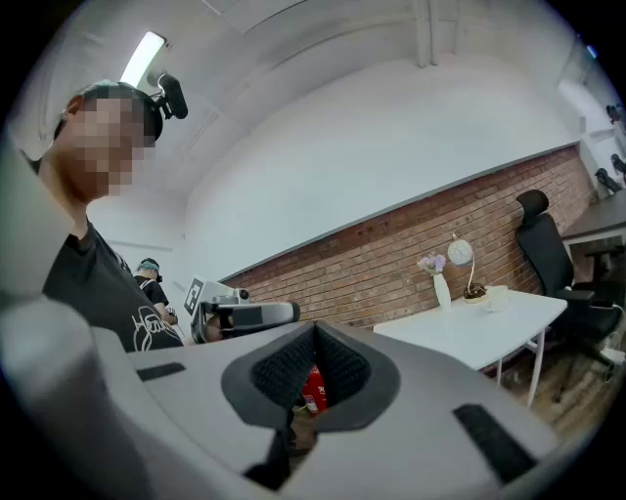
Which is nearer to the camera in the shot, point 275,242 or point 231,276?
point 275,242

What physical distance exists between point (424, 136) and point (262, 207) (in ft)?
4.62

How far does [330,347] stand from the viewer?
3.33 inches

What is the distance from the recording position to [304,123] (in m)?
1.18

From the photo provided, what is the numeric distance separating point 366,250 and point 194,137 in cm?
242.8

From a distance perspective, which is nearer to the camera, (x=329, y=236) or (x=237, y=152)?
(x=329, y=236)

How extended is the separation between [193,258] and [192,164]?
4.643ft

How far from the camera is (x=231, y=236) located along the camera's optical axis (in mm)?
1419

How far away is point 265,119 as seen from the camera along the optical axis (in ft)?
4.83

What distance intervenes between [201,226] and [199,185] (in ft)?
2.96

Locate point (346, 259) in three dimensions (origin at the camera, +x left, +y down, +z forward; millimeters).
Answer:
(-229, 78, 1047)

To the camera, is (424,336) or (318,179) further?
(318,179)

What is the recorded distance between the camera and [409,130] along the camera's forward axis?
78.6cm

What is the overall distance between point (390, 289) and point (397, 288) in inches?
1.79

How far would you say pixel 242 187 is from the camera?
1.43 metres

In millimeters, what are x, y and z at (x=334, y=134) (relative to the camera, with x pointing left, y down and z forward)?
(-158, -943, 1035)

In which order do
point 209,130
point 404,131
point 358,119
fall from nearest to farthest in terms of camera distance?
point 404,131, point 358,119, point 209,130

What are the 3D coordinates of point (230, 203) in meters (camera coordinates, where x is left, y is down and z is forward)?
(0.950, -0.506, 1.493)

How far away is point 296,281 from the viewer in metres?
1.20

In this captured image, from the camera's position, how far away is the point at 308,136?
1139mm

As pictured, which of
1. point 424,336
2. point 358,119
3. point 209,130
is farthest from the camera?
point 209,130

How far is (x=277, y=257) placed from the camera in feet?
4.29

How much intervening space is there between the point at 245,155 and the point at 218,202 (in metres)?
0.66
